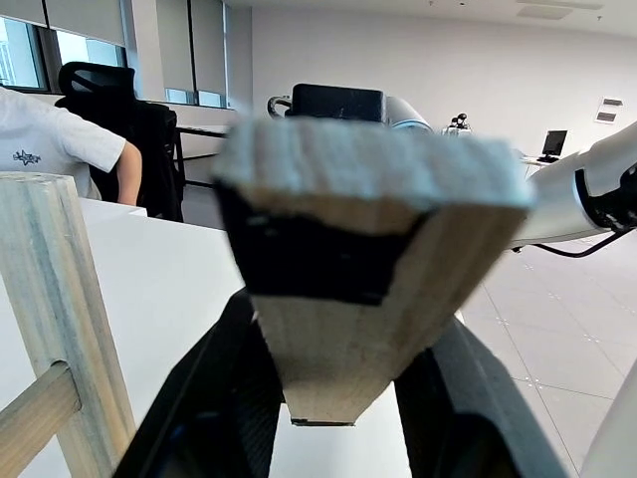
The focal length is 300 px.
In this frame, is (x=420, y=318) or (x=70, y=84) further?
(x=70, y=84)

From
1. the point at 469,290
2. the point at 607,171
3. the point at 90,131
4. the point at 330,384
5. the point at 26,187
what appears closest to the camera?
the point at 469,290

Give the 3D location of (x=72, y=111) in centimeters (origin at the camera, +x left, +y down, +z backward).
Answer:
(86.9, -50.0, -102.1)

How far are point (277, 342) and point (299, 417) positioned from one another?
2.65 inches

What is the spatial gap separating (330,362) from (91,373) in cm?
16.0

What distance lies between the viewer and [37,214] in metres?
0.13

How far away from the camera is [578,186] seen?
0.25 metres

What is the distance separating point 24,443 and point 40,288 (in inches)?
2.70

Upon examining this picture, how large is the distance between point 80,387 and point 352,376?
168 millimetres

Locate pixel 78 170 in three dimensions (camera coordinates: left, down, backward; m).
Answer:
(0.780, -0.273, -0.943)

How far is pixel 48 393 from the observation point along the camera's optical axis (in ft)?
0.47

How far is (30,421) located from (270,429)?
0.467ft

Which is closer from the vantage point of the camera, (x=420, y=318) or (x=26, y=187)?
(x=420, y=318)

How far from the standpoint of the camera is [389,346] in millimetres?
57

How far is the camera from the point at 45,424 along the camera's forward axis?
0.14 meters

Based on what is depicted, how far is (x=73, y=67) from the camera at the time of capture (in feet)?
3.31

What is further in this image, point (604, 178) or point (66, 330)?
point (604, 178)

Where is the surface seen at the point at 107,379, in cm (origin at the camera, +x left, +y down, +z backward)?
(12.0, 6.7, -16.5)

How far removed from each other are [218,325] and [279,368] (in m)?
0.02

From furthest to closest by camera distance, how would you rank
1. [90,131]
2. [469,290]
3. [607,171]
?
1. [90,131]
2. [607,171]
3. [469,290]

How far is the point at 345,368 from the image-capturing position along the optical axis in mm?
63

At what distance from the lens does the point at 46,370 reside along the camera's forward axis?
0.493ft

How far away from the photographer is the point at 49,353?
0.15 m
